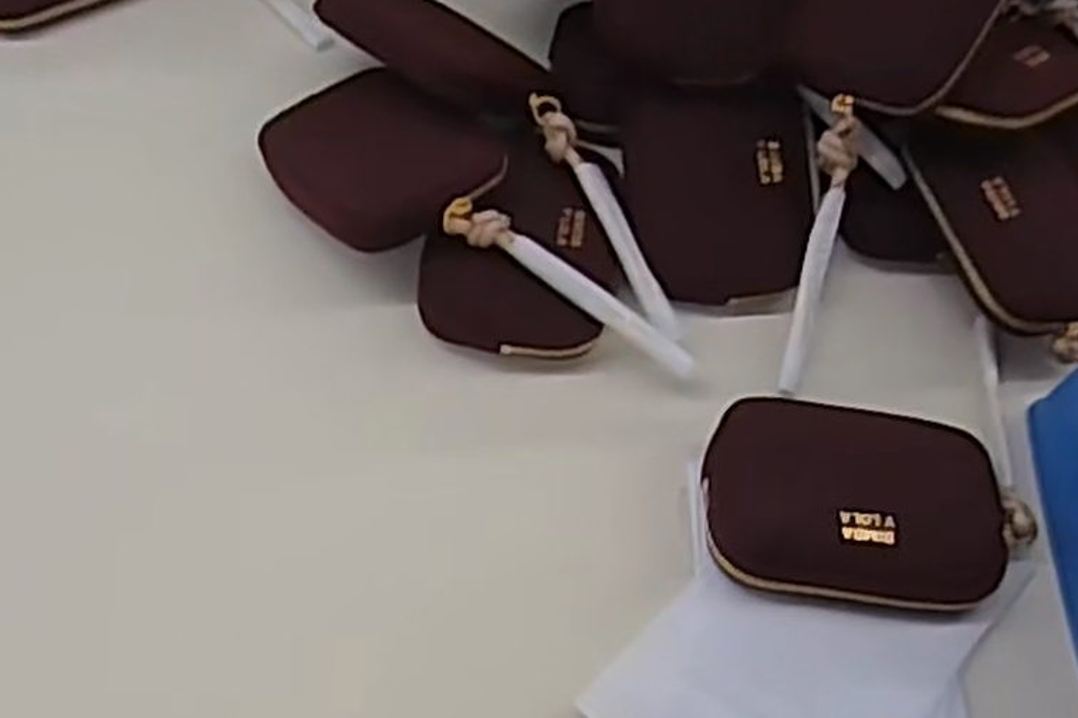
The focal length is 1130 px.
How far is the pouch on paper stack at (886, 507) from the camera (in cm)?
44.7
